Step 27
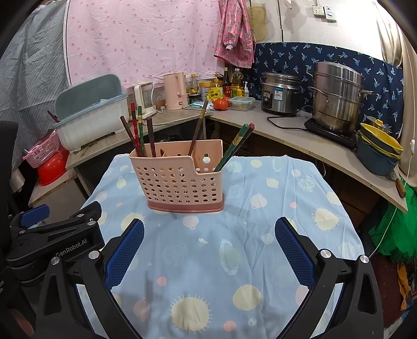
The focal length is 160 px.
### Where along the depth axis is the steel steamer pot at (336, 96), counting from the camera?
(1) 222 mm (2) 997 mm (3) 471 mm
(3)

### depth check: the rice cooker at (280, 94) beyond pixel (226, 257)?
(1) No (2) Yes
(2)

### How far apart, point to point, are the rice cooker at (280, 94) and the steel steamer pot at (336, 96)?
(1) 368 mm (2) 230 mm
(1)

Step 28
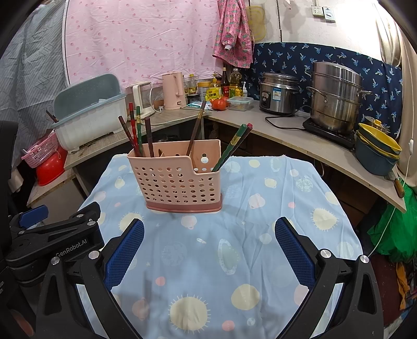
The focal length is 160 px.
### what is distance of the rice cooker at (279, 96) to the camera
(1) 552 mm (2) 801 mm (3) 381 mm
(2)

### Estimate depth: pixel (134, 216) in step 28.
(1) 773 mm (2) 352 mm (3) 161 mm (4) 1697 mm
(2)

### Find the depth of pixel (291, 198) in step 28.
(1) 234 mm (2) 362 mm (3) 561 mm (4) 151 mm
(2)

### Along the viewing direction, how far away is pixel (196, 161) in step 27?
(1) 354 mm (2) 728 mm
(1)

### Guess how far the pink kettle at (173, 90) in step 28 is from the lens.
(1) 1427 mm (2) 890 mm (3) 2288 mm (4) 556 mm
(2)

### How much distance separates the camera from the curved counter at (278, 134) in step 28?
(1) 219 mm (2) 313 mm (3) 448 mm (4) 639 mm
(4)

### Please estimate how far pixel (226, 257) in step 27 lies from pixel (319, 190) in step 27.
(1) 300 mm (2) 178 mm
(1)

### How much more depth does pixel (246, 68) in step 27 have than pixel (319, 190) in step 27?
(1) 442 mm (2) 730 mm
(2)

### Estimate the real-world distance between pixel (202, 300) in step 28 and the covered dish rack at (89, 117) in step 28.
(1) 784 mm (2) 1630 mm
(1)

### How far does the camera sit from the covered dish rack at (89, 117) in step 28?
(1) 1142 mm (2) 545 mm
(2)

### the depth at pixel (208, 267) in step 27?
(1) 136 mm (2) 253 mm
(2)

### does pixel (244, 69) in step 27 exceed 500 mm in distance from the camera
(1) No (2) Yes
(2)

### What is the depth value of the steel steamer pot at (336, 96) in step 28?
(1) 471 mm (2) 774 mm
(1)

